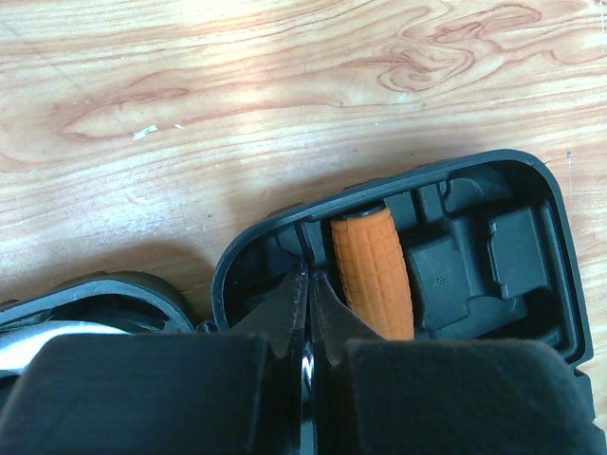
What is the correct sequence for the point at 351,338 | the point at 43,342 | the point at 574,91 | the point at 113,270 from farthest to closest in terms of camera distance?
1. the point at 574,91
2. the point at 113,270
3. the point at 43,342
4. the point at 351,338

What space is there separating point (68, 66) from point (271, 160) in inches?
3.23

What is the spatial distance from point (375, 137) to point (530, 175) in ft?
0.215

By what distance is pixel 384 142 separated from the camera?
163 millimetres

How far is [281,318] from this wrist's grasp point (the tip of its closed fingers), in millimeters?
58

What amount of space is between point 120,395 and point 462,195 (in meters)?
0.161

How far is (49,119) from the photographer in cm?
13.7

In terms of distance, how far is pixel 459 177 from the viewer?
0.529 ft

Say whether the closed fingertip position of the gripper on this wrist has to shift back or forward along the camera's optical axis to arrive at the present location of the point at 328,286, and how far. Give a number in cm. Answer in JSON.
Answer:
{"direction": "back", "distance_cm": 2.9}

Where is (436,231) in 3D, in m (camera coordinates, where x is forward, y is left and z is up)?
(0.156, -0.054, 0.000)

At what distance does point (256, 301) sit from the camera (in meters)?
0.145

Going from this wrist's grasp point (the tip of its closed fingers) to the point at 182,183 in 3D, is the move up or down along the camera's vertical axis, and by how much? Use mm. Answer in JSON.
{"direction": "up", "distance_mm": 38}

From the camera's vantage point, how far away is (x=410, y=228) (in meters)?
0.161

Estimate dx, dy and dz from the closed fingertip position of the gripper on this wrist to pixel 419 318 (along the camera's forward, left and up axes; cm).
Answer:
(0.6, -4.7, -1.9)

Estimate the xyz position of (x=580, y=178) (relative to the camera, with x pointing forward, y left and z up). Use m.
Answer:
(0.187, -0.139, 0.027)

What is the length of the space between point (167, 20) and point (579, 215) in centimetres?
21.4

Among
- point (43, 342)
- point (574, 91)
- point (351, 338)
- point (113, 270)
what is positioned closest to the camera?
point (351, 338)

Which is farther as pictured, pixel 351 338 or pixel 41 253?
pixel 41 253

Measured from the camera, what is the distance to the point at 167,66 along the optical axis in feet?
0.463

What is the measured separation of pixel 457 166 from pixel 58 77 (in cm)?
15.3

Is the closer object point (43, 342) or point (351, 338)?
point (351, 338)

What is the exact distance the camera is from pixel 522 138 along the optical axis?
0.578ft

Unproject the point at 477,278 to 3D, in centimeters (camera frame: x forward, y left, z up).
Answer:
(16.2, -7.4, -2.1)

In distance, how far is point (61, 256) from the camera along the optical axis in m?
0.147

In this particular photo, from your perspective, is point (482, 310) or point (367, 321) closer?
point (367, 321)

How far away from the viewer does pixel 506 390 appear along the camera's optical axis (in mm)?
31

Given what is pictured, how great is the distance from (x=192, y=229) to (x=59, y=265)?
0.177 feet
